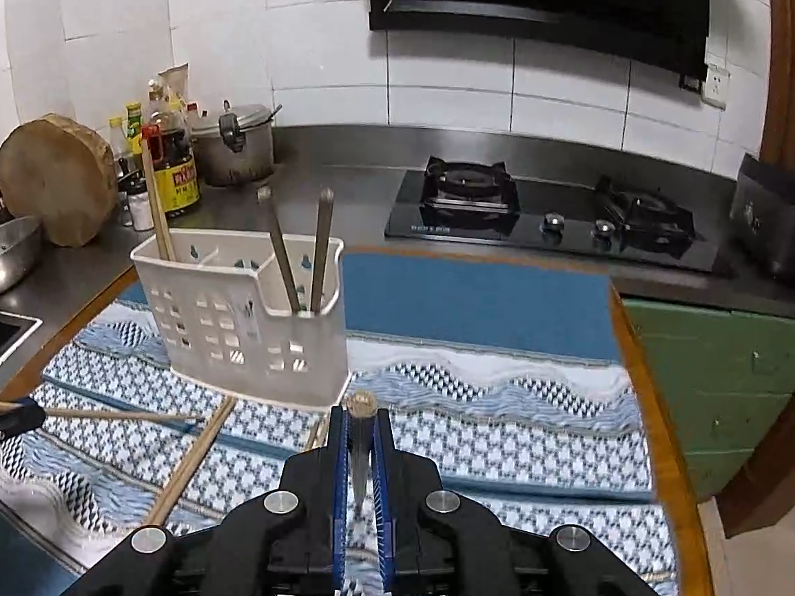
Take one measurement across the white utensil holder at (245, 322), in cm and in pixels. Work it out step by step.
True size ≈ 15.8 cm
Edges: (238, 397), (244, 231)
Apparent size = sqrt((244 - 238)^2 + (397 - 231)^2) = 166 px
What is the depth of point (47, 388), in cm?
40.9
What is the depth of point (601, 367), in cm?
39.8
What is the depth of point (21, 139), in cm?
65.5
